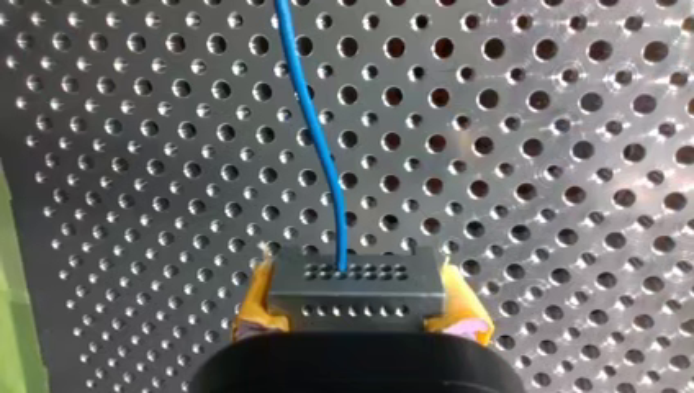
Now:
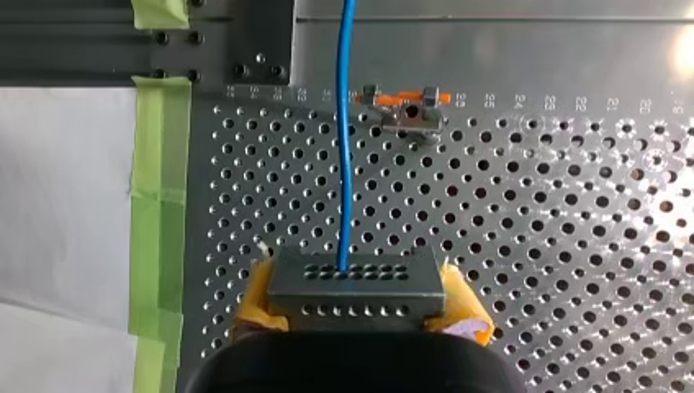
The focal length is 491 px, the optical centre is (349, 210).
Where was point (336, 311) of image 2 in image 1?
moved
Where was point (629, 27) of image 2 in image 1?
out of view
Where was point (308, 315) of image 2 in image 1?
moved
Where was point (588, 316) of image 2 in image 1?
[652, 53]
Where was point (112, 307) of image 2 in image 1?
out of view
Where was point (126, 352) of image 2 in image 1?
out of view
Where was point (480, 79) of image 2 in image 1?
out of view
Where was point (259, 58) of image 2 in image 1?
out of view
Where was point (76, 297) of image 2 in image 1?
out of view
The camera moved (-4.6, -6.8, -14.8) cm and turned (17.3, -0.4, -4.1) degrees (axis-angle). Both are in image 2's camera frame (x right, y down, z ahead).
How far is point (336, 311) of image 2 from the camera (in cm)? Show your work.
Same point in image 1: it moved, so can't triangulate
Depth ≈ 11.5 cm
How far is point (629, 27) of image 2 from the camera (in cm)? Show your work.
Same point in image 1: out of view, so can't triangulate
Depth ≈ 32.8 cm
